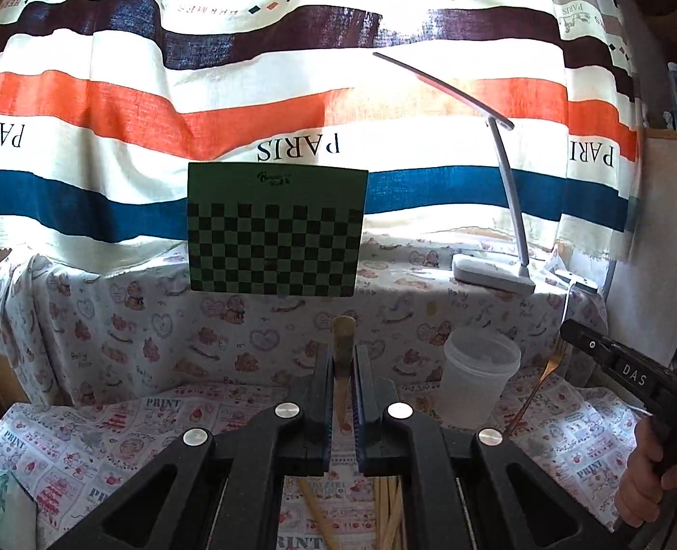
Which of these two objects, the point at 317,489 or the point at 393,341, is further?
the point at 393,341

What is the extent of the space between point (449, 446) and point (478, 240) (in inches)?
19.03

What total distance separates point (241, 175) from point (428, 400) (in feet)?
1.160

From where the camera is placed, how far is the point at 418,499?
4.3 cm

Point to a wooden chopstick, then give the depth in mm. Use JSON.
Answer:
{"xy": [343, 340], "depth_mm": 109}

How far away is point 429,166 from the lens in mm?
413

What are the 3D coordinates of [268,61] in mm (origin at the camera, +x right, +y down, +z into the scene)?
(-78, -241, 264)

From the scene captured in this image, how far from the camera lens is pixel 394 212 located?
436 millimetres

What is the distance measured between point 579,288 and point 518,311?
0.178 metres

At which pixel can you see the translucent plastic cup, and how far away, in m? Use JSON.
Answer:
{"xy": [479, 379], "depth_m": 0.280}

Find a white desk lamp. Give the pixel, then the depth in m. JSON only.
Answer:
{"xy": [494, 278], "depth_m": 0.373}

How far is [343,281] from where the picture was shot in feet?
1.004

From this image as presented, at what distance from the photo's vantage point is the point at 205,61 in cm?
27.1

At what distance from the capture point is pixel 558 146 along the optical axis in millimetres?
300

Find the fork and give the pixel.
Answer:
(540,386)

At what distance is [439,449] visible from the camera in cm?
5.7

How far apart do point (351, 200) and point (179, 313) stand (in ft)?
0.755

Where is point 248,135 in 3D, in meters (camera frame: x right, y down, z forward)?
(-0.110, -0.172, 0.324)

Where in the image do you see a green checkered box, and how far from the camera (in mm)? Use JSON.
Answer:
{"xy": [275, 229], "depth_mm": 276}

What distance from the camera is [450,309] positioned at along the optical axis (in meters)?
0.364

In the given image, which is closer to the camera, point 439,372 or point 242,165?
point 242,165
